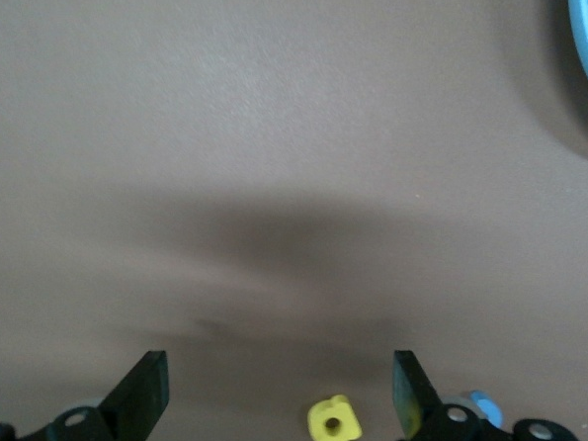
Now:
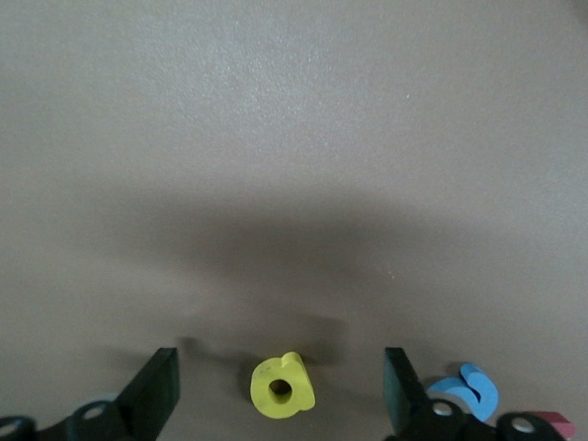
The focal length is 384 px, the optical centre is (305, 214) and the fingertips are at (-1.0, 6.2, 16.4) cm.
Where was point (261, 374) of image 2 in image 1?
[317, 414]
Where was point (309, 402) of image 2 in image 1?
[356, 433]
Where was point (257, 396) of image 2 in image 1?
[315, 432]
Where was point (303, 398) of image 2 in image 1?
[351, 431]
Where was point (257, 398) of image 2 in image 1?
[315, 434]
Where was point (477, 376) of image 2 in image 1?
[486, 402]
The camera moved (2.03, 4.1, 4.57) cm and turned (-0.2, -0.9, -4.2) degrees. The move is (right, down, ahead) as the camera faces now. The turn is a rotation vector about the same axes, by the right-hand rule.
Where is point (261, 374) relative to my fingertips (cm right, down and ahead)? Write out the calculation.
Same point in image 1: (317, 414)
Lens distortion: small
With the camera's turn undone = (317, 414) rotated by (0.2, 0.9, 4.2) degrees = (308, 413)
Disparity in x = 308 - 261 = 47 px
Pixels from centre = 308 - 305 = 3 px
Depth = (focal length · move right - pixels from centre · move ahead) / disparity = (384 · 2.03 - 3 · 4.57) / 47 = (779.52 - 13.71) / 47 = 765.81 / 47 = 16.3 cm
Right of the camera = (x - centre x) · depth / focal length = (261 - 305) · 16.3 / 384 = -1.9 cm
Down from the camera = (y - centre y) · depth / focal length = (374 - 214) · 16.3 / 384 = 6.8 cm
Offset = (right, down, depth) - fingertips = (-1.9, 6.8, 16.3) - (-1.0, 6.2, 16.4) = (-0.9, 0.6, -0.1) cm
If I closed now, would that point be between the fingertips? yes
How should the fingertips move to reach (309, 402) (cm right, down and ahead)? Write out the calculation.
Same point in image 1: (356, 433)
Lens distortion: small
With the camera's turn undone = (356, 433) rotated by (0.2, 0.9, 4.2) degrees = (346, 435)
Disparity in x = 346 - 309 = 37 px
Pixels from centre = 346 - 305 = 41 px
Depth = (focal length · move right - pixels from centre · move ahead) / disparity = (384 · 2.03 - 41 · 4.57) / 37 = (779.52 - 187.37) / 37 = 592.15 / 37 = 16.0 cm
Right of the camera = (x - centre x) · depth / focal length = (309 - 305) · 16.0 / 384 = 0.2 cm
Down from the camera = (y - centre y) · depth / focal length = (402 - 214) · 16.0 / 384 = 7.8 cm
Offset = (right, down, depth) - fingertips = (0.2, 7.8, 16.0) - (-1.0, 6.2, 16.4) = (1.2, 1.6, -0.4) cm
If I closed now, would that point be between the fingertips? maybe
